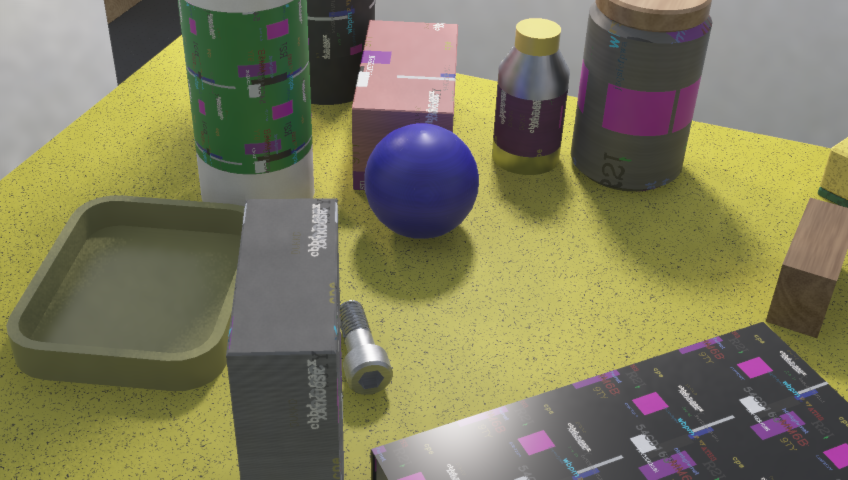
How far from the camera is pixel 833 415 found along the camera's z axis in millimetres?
539

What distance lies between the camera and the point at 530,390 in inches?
22.87

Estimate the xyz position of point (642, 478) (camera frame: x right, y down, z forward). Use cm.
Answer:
(10.3, 11.3, 50.3)

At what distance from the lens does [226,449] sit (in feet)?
1.776

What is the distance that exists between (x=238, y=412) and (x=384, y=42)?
438 mm

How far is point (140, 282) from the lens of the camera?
0.640 meters

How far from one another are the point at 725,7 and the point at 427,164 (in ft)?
1.970

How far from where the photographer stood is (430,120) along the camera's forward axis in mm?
693

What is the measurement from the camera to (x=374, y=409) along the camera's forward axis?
56.6 centimetres

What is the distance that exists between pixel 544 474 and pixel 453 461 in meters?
0.043

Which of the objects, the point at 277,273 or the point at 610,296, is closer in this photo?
the point at 277,273

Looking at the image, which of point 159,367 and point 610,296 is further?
point 610,296

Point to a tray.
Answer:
[132,295]

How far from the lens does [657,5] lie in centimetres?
66.0

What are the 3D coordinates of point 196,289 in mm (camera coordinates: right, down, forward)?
(-136, 30, 636)

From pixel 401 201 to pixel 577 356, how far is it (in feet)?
0.461

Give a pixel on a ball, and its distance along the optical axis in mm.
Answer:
(421, 181), 638 mm

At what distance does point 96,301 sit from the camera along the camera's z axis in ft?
2.050

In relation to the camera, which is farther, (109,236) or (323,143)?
(323,143)
